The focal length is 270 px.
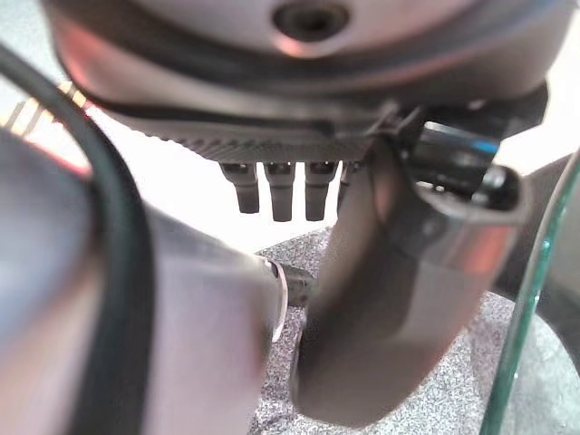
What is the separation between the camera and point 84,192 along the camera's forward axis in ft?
0.218

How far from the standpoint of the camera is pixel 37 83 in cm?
7.2

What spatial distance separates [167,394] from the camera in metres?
0.078

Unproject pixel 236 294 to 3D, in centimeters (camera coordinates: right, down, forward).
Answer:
(-3.0, 2.8, 12.3)

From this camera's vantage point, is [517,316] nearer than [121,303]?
No

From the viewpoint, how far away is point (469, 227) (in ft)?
0.172

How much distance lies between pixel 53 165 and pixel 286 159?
0.195 feet

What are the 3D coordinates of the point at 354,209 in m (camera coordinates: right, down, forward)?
(0.013, -0.005, 0.071)

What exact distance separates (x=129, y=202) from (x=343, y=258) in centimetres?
5.8

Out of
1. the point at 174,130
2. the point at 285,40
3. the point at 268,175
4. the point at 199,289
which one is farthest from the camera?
the point at 268,175

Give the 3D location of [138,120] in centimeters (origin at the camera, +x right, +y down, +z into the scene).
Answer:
(-4.0, -2.7, 6.7)

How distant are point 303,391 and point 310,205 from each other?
9.9 cm

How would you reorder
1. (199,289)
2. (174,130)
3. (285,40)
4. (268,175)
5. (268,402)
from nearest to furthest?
(285,40), (174,130), (199,289), (268,175), (268,402)

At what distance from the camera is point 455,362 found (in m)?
0.516

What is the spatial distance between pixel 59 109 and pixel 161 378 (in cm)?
7.6

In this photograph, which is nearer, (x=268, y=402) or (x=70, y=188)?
(x=70, y=188)

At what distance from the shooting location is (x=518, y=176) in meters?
0.061

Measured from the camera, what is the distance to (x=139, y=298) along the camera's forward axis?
7.1 centimetres

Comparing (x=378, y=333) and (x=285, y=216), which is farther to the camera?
(x=285, y=216)

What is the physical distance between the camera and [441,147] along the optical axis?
0.187 ft

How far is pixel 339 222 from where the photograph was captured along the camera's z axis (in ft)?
0.260

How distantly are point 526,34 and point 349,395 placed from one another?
98 millimetres

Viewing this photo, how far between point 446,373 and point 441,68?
59.6 centimetres
